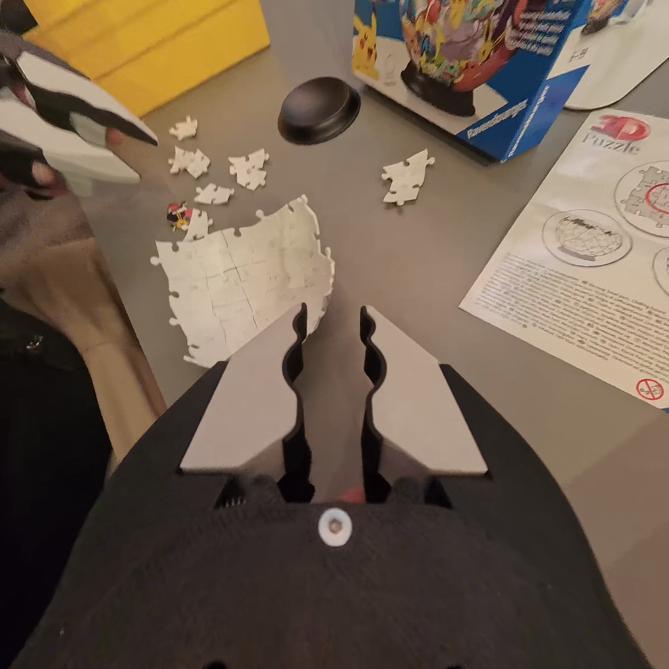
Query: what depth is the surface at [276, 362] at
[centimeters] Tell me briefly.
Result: Around 9.3 cm.
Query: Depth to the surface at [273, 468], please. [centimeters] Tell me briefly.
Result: Estimated at 6.9 cm.
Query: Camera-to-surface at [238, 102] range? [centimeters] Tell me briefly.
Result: Looks like 34.0 cm.
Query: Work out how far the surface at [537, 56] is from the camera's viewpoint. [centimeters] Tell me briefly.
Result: Somewhere near 16.9 cm.
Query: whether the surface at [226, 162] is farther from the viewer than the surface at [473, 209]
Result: yep
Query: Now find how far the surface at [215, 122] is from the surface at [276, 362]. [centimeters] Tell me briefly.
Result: roughly 38.0 cm
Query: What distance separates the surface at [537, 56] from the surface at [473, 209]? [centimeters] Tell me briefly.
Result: About 8.8 cm.
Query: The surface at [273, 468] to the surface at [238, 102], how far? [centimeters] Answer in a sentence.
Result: I get 42.7 cm.
